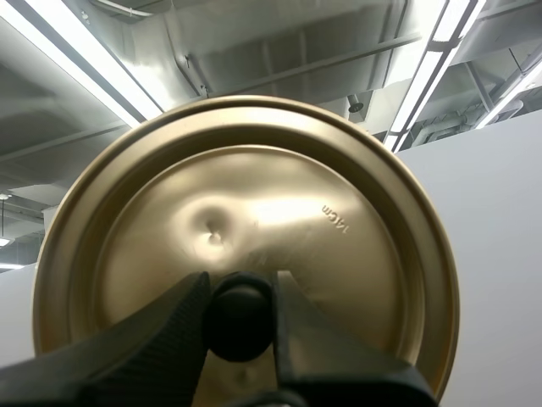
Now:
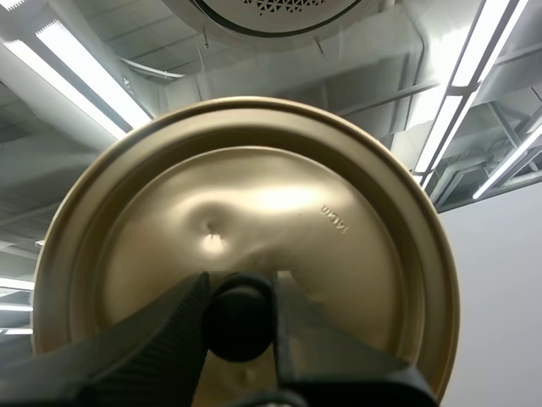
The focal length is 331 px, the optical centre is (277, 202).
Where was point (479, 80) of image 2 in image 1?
[461, 36]
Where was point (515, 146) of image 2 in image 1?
[488, 110]
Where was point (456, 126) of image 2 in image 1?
[433, 86]
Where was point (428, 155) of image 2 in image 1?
[404, 115]
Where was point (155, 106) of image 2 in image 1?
[119, 44]
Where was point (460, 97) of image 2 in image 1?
[440, 54]
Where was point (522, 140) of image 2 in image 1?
[495, 104]
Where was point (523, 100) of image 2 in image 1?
[500, 63]
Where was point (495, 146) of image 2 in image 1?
[470, 109]
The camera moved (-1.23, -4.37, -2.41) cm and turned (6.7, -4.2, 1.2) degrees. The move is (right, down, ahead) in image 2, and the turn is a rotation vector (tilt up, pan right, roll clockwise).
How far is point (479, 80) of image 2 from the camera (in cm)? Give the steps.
In image 1: (461, 36)
Lens distortion: small
Without the rotation = (461, 36) rotated by (-6.7, 4.2, -1.2) degrees = (480, 72)
Shift in y = 72 - 80 = -8 px, too small to triangulate
Depth ≈ 200.5 cm
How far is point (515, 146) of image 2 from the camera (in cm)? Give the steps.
In image 1: (488, 110)
Lens distortion: small
Without the rotation = (488, 110) rotated by (-6.7, 4.2, -1.2) degrees = (516, 142)
Shift in y = 142 - 146 = -4 px, too small to triangulate
Depth ≈ 387.6 cm
